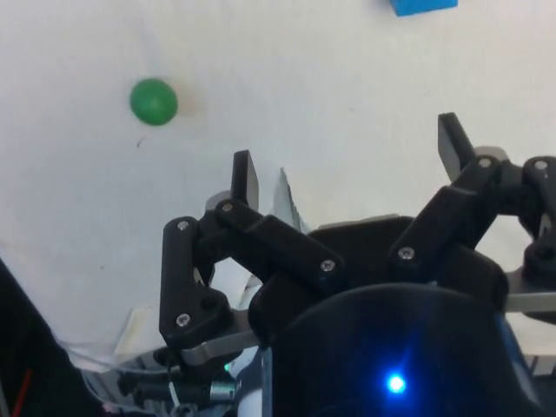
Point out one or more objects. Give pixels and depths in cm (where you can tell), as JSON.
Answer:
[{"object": "blue cube", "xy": [421, 6]}, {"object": "green ball", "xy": [154, 101], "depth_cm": 49.3}]

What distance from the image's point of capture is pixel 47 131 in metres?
0.557

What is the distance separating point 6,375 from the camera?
1.057 meters

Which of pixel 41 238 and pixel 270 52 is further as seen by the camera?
pixel 41 238

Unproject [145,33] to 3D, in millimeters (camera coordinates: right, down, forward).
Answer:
(-123, -169, 488)

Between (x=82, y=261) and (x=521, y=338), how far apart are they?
0.676 m

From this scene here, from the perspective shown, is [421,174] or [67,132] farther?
[421,174]

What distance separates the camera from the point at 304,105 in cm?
54.3

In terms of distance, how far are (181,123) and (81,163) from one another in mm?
126

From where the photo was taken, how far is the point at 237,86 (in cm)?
52.6

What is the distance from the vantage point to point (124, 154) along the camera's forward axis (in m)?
0.578

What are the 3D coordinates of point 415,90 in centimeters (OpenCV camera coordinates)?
(13.7, -12.8, 53.5)

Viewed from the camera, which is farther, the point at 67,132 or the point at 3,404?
the point at 3,404

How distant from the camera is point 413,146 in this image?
582 mm

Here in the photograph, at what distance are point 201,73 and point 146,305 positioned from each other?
0.377 m

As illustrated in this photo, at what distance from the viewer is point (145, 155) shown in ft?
1.903

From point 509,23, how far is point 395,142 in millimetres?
156

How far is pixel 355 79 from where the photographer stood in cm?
52.5
